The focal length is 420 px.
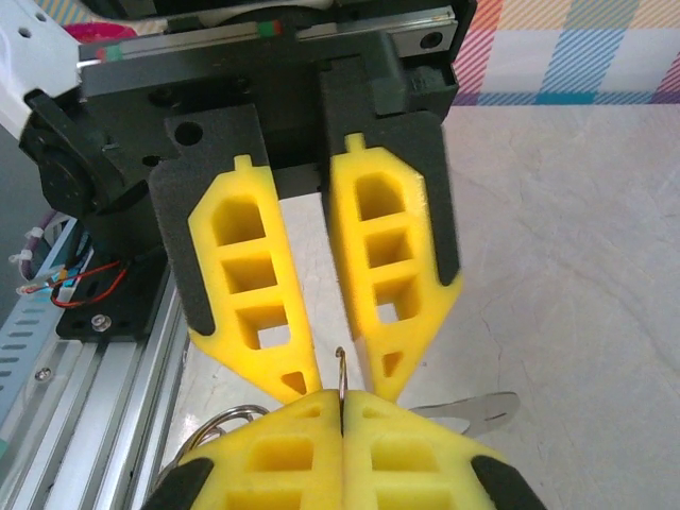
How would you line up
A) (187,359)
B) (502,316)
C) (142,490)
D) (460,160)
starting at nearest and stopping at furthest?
(142,490) → (187,359) → (502,316) → (460,160)

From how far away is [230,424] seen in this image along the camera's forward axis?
0.274 m

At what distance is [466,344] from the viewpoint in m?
0.314

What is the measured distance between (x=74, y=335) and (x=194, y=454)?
0.302 m

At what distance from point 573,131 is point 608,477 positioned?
0.412 meters

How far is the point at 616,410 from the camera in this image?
0.279 m

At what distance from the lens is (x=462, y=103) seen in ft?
2.035

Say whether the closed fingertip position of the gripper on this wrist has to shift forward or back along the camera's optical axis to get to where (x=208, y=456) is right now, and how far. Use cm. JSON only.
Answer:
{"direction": "back", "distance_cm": 2.9}

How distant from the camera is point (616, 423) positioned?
10.76 inches

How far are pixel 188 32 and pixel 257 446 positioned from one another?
92 millimetres

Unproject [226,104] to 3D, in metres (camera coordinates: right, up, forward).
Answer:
(-0.026, 0.036, 0.099)

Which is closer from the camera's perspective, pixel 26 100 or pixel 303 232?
pixel 26 100

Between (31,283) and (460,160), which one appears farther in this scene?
(460,160)

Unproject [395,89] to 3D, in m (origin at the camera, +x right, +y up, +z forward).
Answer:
(0.014, 0.039, 0.096)

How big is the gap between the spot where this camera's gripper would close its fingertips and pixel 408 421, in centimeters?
2.2

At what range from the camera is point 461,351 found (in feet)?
1.017

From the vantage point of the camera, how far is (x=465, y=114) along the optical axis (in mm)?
542

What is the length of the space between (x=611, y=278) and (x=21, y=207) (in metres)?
0.560

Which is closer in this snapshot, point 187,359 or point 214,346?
point 214,346

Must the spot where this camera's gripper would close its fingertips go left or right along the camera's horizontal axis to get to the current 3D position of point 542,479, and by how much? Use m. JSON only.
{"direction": "right", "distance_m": 0.124}

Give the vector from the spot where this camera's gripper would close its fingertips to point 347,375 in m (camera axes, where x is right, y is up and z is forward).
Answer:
(0.008, -0.050, 0.206)

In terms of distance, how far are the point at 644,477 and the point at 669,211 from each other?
28.3 cm

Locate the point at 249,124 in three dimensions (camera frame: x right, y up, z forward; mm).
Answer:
(-20, 30, 96)

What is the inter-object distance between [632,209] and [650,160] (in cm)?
10.4

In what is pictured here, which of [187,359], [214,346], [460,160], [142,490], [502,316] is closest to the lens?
[214,346]

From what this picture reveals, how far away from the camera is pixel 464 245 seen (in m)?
0.383

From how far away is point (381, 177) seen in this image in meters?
0.096
